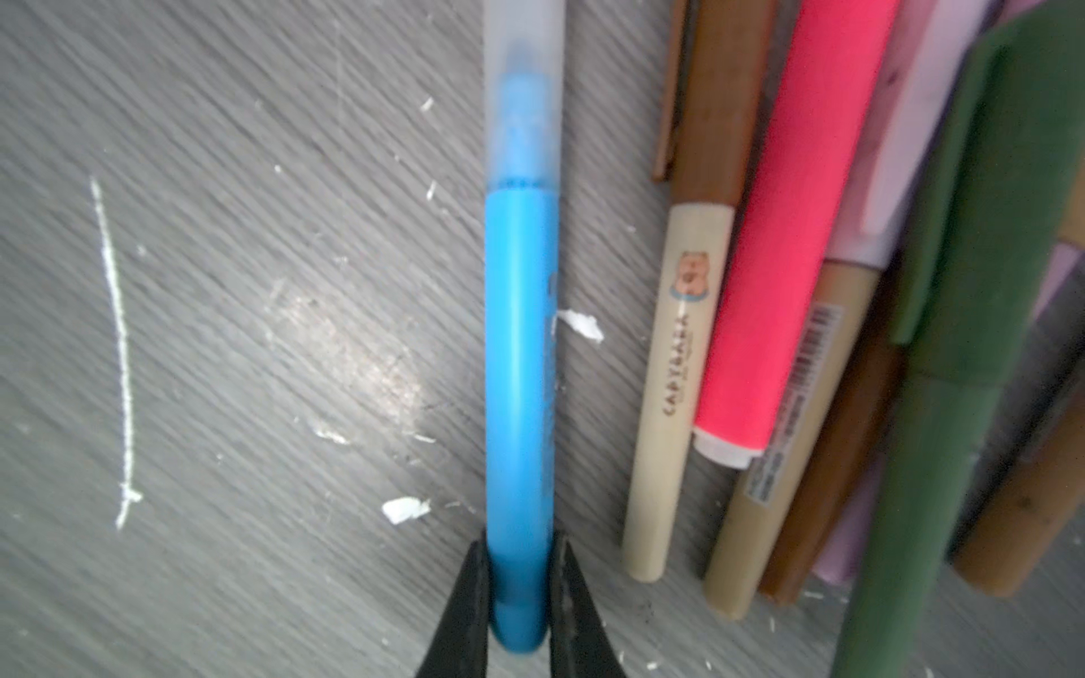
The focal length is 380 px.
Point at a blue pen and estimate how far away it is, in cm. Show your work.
Location: (510, 321)
Edges: (485, 325), (555, 326)
Size in pixels = √((555 - 485)² + (326 - 325)²) = 70 px
Actual size ≈ 1.4 cm
Distance from the camera = focal length × actual size / size in pixels = 380 × 1.4 / 70 = 7.6 cm
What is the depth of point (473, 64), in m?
0.079
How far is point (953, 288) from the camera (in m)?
0.067
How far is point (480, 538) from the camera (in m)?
0.095
